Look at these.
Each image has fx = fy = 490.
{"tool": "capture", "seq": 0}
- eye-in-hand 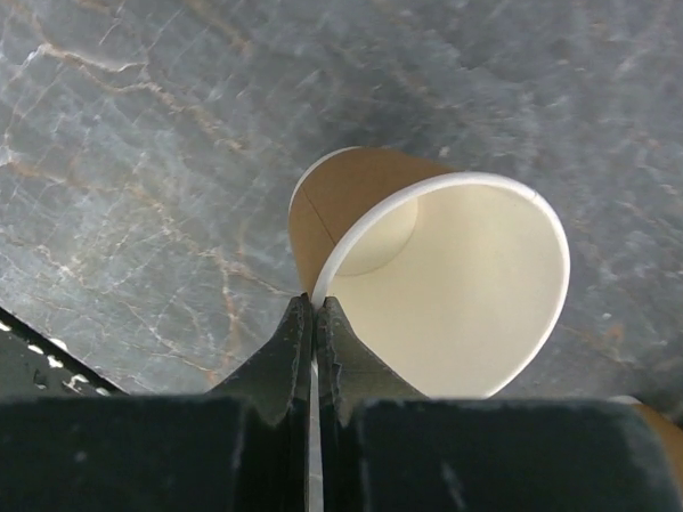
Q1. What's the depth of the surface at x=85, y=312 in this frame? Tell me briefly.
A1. Approximately 25.0 cm.

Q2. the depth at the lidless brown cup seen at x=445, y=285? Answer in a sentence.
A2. It's roughly 19.9 cm from the lens.

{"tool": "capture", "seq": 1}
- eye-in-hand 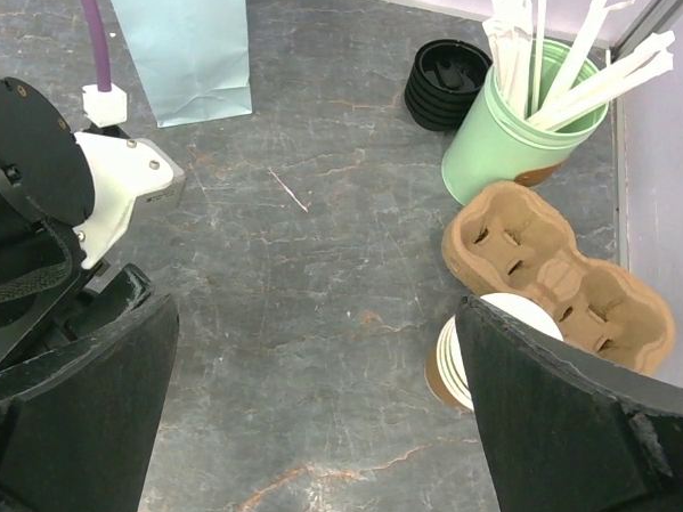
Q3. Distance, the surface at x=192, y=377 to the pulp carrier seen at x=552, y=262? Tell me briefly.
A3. About 35.4 cm, straight-line.

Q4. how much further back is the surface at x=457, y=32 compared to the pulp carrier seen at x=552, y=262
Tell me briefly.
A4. Close to 19.6 cm.

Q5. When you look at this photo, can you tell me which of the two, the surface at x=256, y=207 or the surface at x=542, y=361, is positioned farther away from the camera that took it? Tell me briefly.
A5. The surface at x=256, y=207, by depth.

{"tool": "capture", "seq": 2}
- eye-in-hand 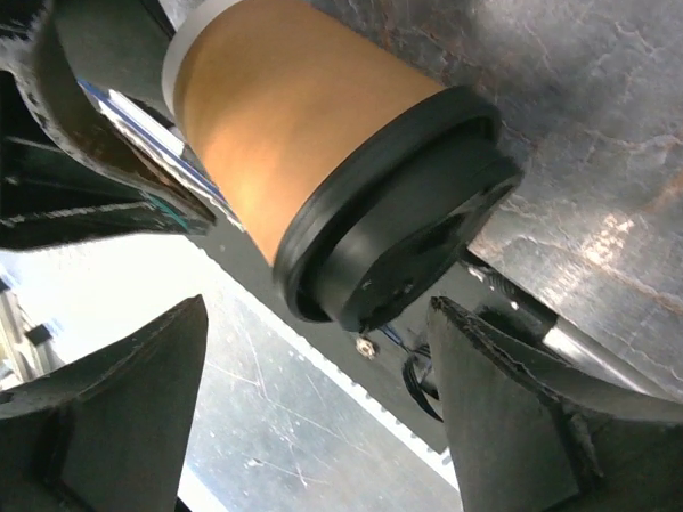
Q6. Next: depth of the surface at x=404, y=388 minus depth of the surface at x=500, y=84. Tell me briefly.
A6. 9.5 cm more distance.

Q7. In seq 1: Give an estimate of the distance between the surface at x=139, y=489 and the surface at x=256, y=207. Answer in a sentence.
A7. I get 43.4 cm.

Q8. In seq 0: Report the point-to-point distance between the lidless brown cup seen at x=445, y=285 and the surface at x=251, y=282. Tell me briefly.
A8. ~11.4 cm

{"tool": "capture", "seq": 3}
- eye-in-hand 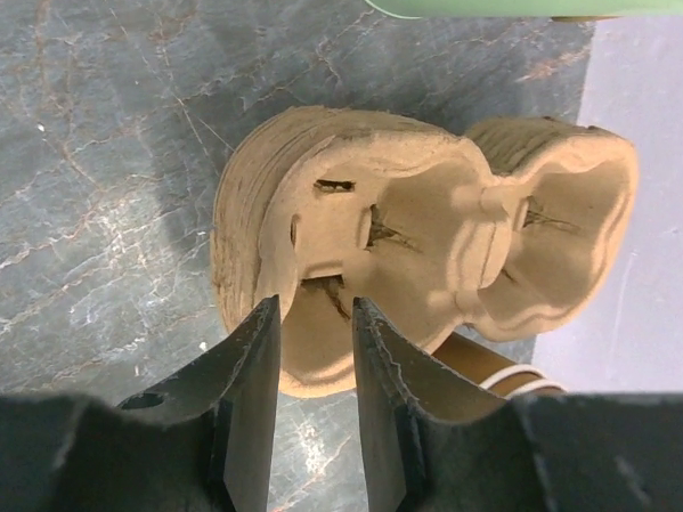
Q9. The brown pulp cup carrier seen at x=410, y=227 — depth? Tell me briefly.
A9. 20.9 cm or so.

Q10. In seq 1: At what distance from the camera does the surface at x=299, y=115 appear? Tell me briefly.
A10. About 58.3 cm from the camera.

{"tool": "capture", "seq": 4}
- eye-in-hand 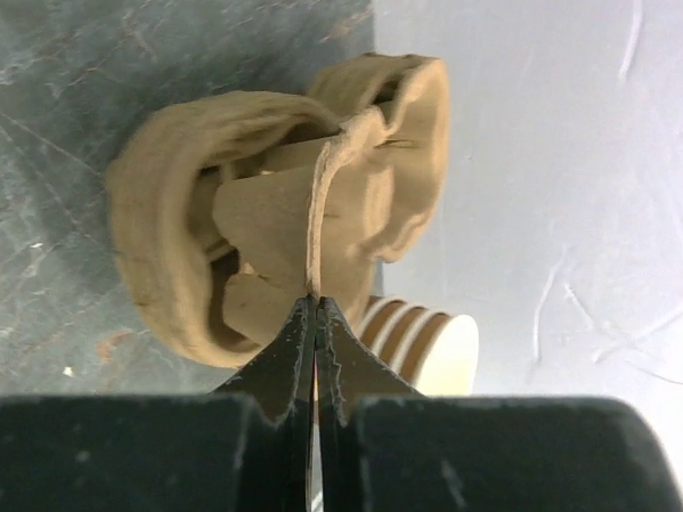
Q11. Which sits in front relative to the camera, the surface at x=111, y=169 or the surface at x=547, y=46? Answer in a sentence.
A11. The surface at x=111, y=169 is in front.

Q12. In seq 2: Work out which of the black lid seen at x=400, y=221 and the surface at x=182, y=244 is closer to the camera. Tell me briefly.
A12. The black lid seen at x=400, y=221, it seems.

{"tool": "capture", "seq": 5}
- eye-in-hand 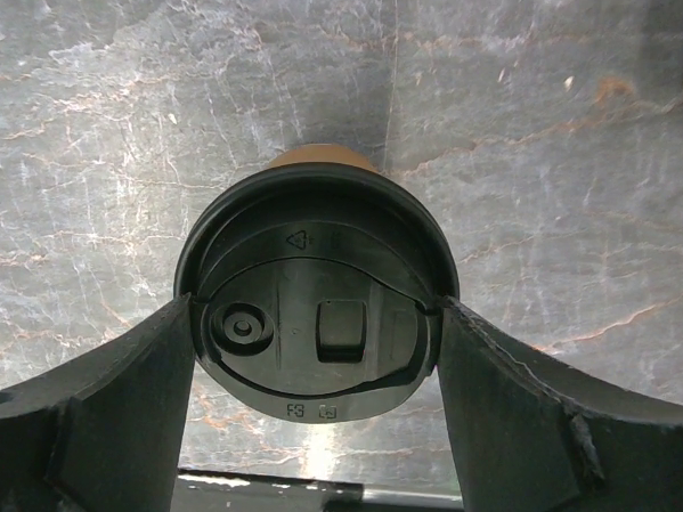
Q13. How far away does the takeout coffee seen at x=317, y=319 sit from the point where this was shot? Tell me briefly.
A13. 14.4 cm.

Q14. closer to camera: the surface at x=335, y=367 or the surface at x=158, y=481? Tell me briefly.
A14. the surface at x=158, y=481

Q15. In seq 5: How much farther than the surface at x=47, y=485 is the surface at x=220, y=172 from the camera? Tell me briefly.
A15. Approximately 18.5 cm.

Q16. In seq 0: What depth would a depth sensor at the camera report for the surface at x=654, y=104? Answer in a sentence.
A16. It's 28.3 cm away.

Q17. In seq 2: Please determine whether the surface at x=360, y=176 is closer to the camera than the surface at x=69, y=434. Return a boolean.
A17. false

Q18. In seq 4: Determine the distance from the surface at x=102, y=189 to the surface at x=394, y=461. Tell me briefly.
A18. Around 21.2 cm.

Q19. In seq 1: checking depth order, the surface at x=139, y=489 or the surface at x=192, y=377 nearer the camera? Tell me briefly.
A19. The surface at x=139, y=489, I think.

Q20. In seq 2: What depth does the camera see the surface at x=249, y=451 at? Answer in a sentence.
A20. The surface at x=249, y=451 sits about 42.3 cm away.

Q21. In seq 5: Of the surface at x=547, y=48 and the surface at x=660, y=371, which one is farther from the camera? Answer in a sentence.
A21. The surface at x=660, y=371 is the more distant one.

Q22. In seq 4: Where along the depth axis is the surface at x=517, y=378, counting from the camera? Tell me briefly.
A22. Depth: 48.7 cm.

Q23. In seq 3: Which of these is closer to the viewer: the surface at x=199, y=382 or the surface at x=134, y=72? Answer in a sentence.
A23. That's the surface at x=199, y=382.

